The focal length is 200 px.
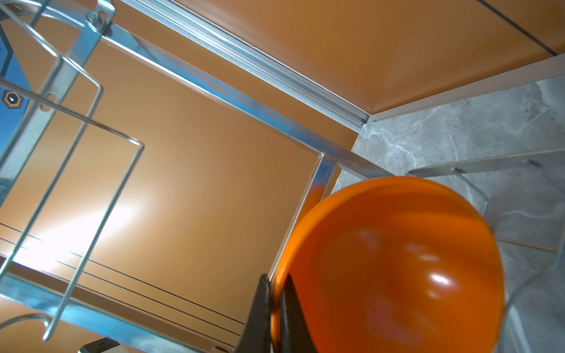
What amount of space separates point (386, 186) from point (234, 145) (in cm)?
46.9

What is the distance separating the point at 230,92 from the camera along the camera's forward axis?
146mm

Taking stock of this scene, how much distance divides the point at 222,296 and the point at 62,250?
434 mm

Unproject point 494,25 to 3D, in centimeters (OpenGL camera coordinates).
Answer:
(21.3, 13.2, -19.2)

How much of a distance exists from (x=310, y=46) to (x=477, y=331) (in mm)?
399

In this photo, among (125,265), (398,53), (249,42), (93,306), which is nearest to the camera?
(93,306)

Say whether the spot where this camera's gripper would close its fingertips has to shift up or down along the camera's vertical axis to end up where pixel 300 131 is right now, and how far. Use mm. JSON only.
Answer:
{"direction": "up", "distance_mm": 78}

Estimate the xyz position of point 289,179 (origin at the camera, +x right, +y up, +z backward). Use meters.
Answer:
(0.037, -0.022, -0.543)

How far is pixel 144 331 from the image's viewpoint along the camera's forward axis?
0.123 metres

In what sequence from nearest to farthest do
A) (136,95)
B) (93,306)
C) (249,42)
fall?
(93,306)
(249,42)
(136,95)

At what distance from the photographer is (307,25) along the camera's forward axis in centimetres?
32.3

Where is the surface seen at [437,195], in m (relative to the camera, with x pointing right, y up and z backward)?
(0.079, -0.011, -0.096)

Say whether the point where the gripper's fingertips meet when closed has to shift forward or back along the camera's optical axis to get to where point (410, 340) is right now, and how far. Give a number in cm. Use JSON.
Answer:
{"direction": "forward", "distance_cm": 1.7}

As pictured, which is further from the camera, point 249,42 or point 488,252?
point 249,42

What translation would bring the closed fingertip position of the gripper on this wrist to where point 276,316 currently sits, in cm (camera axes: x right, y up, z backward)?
(0.1, -0.1, 1.9)

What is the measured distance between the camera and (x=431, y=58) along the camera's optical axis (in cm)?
26.1

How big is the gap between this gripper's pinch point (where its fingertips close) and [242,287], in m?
0.542

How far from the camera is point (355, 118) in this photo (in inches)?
20.25

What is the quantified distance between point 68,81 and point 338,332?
0.215m

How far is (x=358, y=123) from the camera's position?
51.9cm

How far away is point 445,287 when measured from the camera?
11.2cm

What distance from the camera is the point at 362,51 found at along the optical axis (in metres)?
0.315

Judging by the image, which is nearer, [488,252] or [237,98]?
[488,252]

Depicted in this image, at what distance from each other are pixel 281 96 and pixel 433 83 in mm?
322

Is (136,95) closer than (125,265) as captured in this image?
Yes

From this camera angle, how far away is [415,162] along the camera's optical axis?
26.6 centimetres

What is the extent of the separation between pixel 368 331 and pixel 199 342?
10.6 cm
